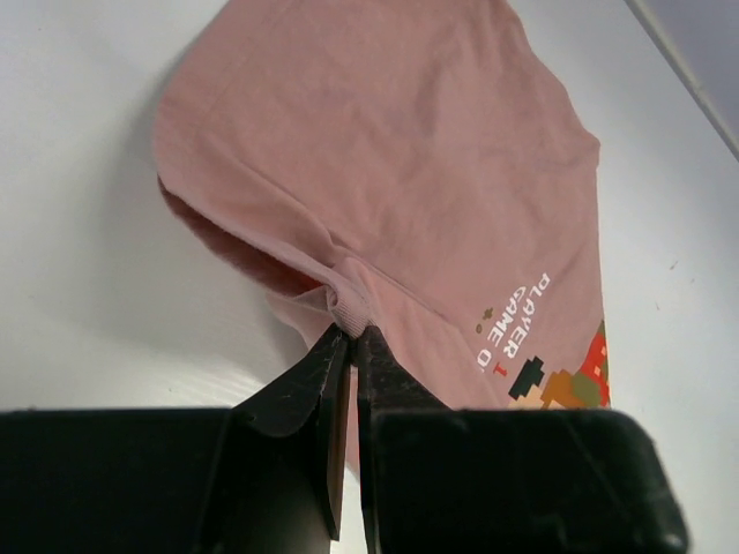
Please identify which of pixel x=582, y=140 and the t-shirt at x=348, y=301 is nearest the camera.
the t-shirt at x=348, y=301
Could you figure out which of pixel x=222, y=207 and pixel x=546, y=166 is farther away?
My answer is pixel x=546, y=166.
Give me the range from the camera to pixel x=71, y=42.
I'd estimate 23.0 cm.
